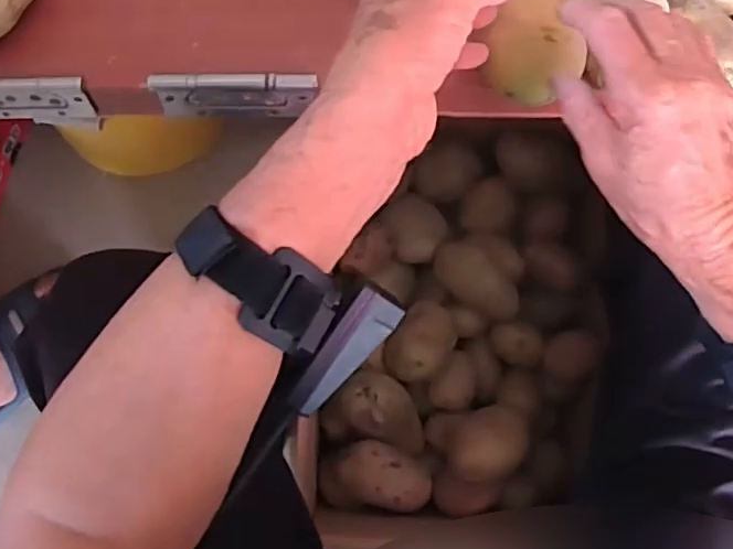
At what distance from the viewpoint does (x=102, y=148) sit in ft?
2.08

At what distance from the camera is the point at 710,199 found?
0.26 metres

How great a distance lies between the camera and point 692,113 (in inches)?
9.99

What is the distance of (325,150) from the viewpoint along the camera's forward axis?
24.8 centimetres

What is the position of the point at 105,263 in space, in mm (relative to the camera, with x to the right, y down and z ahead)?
(-133, -1, 328)

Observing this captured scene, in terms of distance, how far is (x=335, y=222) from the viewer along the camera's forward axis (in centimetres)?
26.0

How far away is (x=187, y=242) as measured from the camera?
0.823ft

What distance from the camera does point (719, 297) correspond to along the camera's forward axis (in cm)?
26.6

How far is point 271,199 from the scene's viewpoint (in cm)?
24.9

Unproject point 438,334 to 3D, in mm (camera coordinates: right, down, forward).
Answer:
(62, 53, 596)

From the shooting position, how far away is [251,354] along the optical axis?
0.26m
